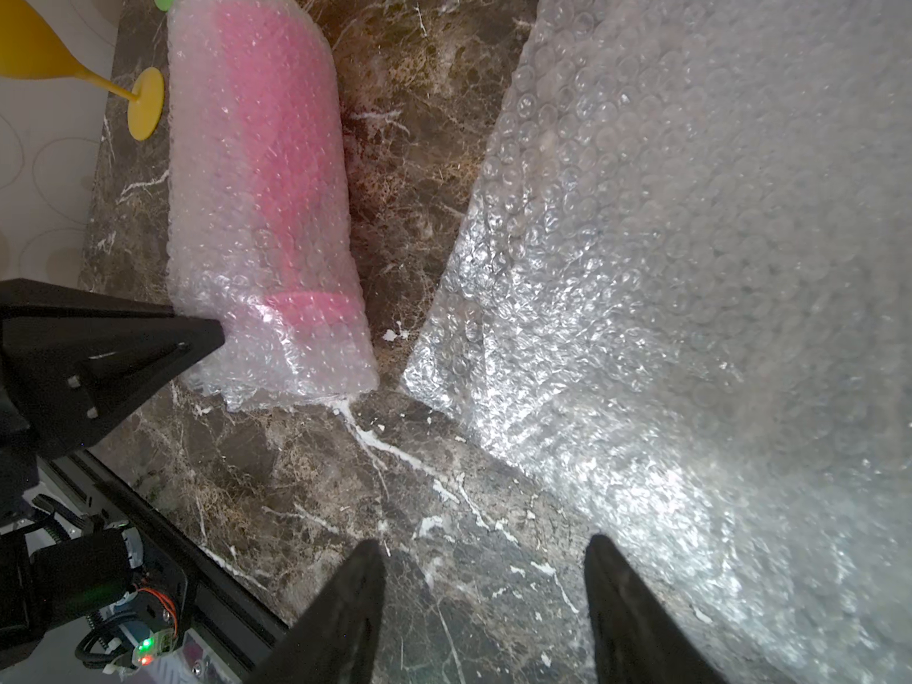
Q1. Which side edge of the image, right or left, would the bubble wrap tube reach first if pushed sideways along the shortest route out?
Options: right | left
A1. left

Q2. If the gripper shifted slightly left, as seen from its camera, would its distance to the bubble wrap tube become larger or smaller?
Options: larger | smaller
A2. smaller

